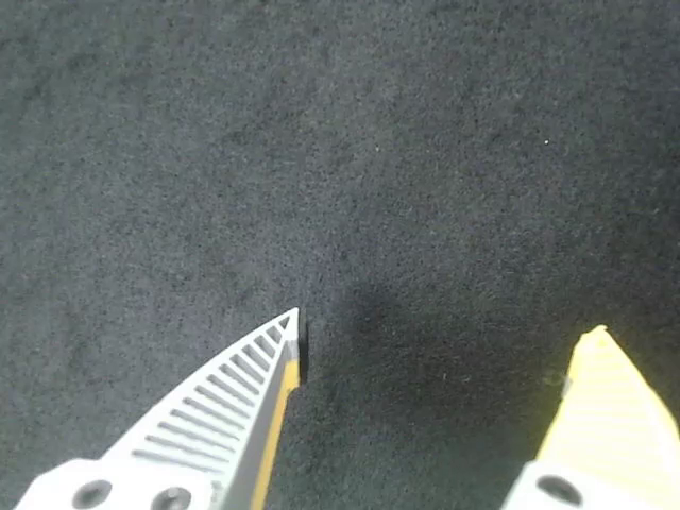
Along the viewing direction, how far away is the spot at pixel (20,268) (centimeters)? Tell me briefly. -> The camera is separated from the spot at pixel (20,268) by 15.4 cm.
the depth at the spot at pixel (241,198) (centimeters)? Tell me briefly. -> The z-distance from the camera to the spot at pixel (241,198) is 14.6 cm.
how about the spot at pixel (320,173), is it farther than 20 cm from the camera -> no
How far from the camera would you say the spot at pixel (384,136) is (centimeters)? Tell me briefly. -> The spot at pixel (384,136) is at a depth of 14.2 cm.
Depth estimate for the spot at pixel (414,153), please. (Unit: centimeters) Tell me briefly. -> The distance between the lens and the spot at pixel (414,153) is 14.1 cm.
Give me the direct distance from the spot at pixel (384,136) to the spot at pixel (414,153). (Unit: centimeters) Tell me briefly. -> distance from the spot at pixel (384,136) to the spot at pixel (414,153) is roughly 1.0 cm
